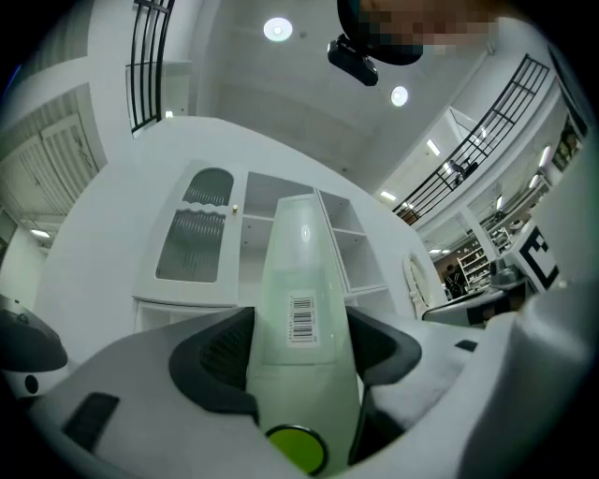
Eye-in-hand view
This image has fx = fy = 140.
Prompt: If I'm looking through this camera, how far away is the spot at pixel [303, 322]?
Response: About 7.2 centimetres.

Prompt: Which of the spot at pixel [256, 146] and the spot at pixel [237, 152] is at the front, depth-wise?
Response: The spot at pixel [237, 152].

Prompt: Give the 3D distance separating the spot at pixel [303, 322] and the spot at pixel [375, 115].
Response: About 541.3 centimetres.

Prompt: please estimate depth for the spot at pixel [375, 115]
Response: About 316.6 centimetres.

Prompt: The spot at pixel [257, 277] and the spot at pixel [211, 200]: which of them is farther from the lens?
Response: The spot at pixel [257, 277].

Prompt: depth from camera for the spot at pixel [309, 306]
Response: About 7.9 centimetres.

